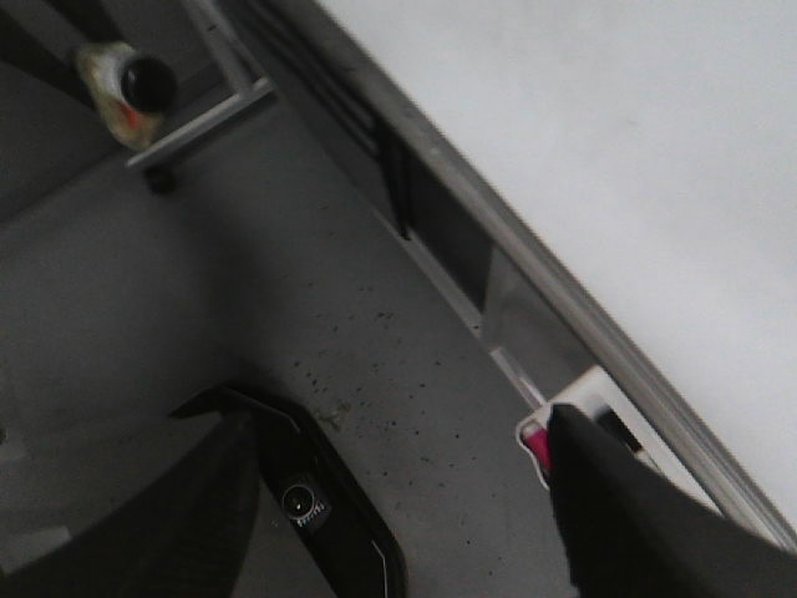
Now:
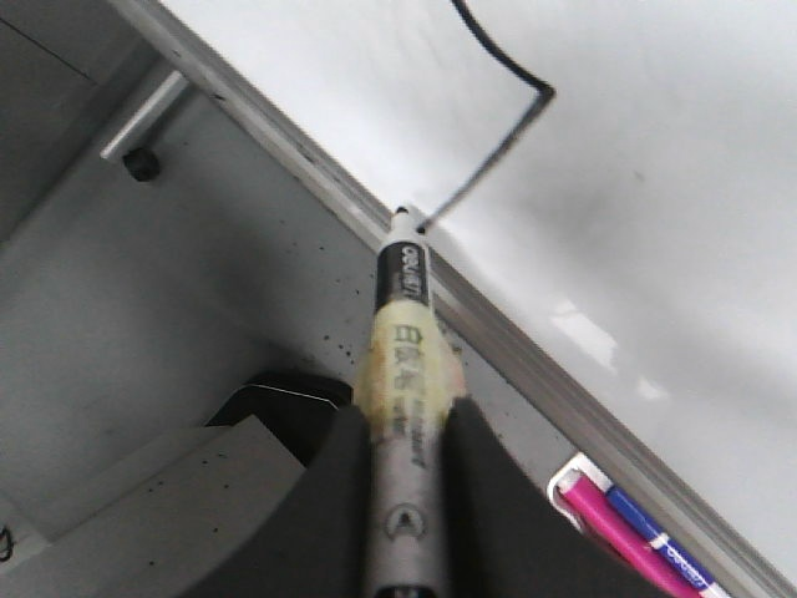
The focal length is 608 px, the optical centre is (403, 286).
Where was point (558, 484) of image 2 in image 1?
[523, 429]
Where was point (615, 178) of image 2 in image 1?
[618, 123]
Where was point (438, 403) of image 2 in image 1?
moved
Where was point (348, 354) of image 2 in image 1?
[313, 383]
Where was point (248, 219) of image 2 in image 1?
[246, 244]
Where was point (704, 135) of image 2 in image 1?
[670, 96]
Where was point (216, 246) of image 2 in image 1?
[210, 262]
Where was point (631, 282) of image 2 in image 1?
[616, 193]
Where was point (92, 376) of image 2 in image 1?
[59, 362]
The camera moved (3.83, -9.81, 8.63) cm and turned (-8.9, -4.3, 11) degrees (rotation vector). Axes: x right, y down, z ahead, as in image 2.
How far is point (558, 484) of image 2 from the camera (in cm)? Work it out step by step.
Match in image 1: (523, 429)
Lens distortion: small
Without the rotation = (523, 429) rotated by (8.9, 4.3, -11) degrees = (584, 305)
Shift in y = 305 - 484 = -179 px
Pixels from centre = 305 - 286 = 19 px
Depth = (focal length * move down - pixels from centre * move ahead) / shift = (608 * (-9.81) - 19 * 8.63) / (-179) = (-5964.48 - 163.97) / (-179) = -6128.45 / (-179) = 34.2 cm
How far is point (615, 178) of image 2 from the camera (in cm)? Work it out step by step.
Match in image 1: (618, 123)
Lens distortion: small
Without the rotation = (618, 123) rotated by (8.9, 4.3, -11) degrees = (638, -37)
Shift in y = -37 - 178 = -215 px
Pixels from centre = -37 - 286 = -323 px
Depth = (focal length * move down - pixels from centre * move ahead) / shift = (608 * (-9.81) - (-323) * 8.63) / (-215) = (-5964.48 - (-2787.49)) / (-215) = -3176.99 / (-215) = 14.8 cm
